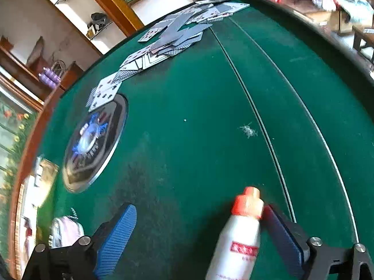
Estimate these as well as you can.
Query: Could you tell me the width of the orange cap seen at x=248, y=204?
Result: 2.0cm
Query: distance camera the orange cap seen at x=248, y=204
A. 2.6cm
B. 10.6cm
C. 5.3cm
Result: B.
